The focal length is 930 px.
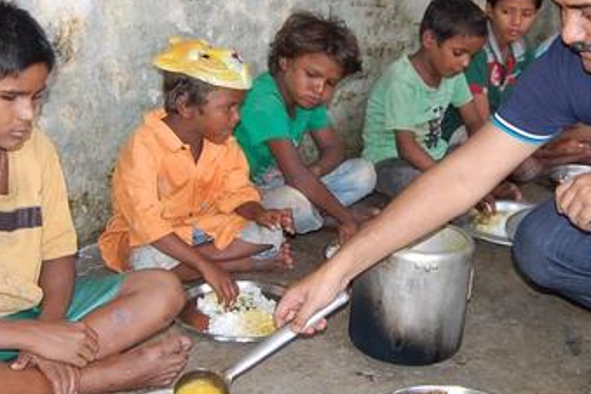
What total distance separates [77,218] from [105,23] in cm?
73

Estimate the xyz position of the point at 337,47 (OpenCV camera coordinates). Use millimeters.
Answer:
(158, -563, 3485)

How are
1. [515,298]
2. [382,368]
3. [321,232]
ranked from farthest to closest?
[321,232], [515,298], [382,368]

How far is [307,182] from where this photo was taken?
139 inches

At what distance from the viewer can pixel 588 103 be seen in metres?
2.45

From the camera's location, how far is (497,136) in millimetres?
2445

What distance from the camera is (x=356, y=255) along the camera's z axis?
7.60 ft

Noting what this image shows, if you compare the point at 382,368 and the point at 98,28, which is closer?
the point at 382,368

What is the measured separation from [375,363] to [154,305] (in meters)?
0.68

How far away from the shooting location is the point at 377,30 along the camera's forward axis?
4.61 meters

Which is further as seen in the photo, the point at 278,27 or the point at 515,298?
the point at 278,27

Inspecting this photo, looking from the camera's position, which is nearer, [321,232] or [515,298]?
[515,298]

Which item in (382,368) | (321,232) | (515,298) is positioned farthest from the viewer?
(321,232)

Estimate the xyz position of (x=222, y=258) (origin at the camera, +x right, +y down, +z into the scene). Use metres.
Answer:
(-0.26, 0.22, 3.34)

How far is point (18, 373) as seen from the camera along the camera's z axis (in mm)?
2338

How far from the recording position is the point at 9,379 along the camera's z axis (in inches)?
91.4

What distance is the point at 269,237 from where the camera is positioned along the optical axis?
11.1ft

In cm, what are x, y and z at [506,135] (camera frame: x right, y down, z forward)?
(56, -16, 244)

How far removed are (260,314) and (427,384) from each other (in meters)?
0.62

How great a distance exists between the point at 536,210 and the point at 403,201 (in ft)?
1.94

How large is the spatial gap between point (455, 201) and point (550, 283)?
19.7 inches

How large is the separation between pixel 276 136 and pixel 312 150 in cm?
92

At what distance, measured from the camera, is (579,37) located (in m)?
2.09
